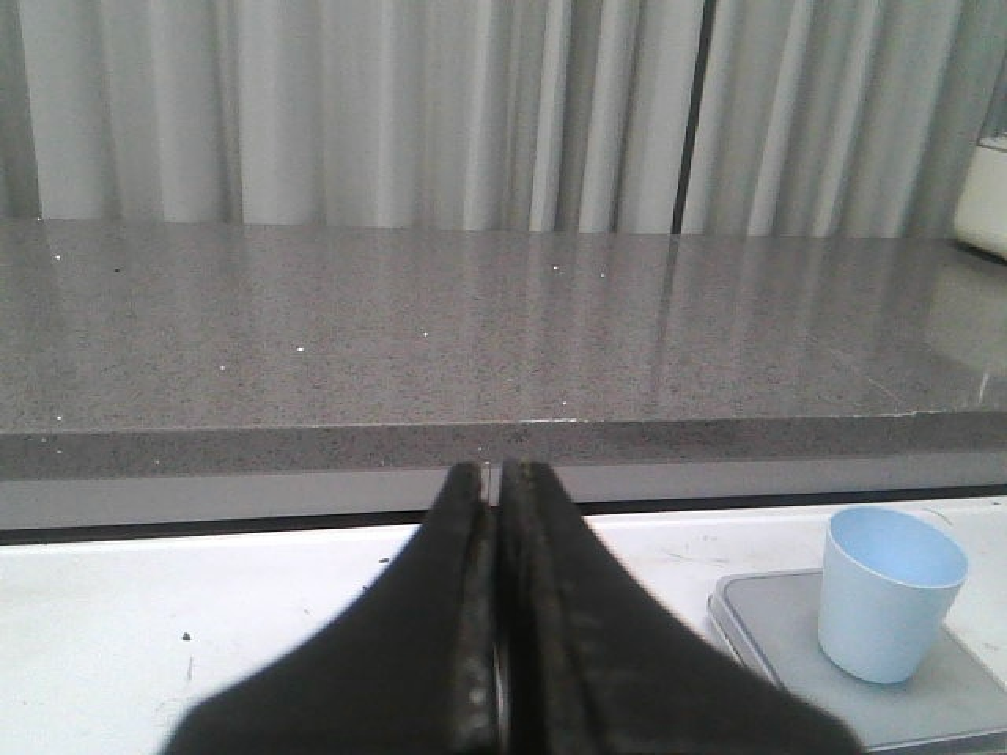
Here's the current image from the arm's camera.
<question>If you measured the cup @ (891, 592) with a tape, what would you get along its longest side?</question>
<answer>0.102 m</answer>
